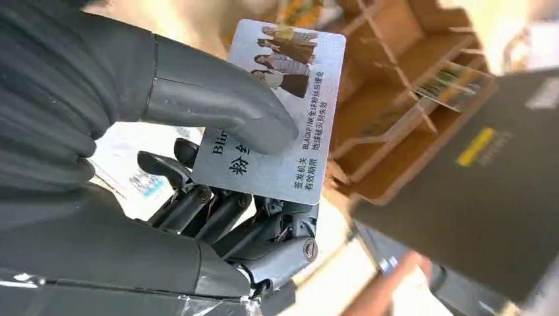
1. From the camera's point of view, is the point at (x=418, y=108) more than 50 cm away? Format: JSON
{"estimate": false}
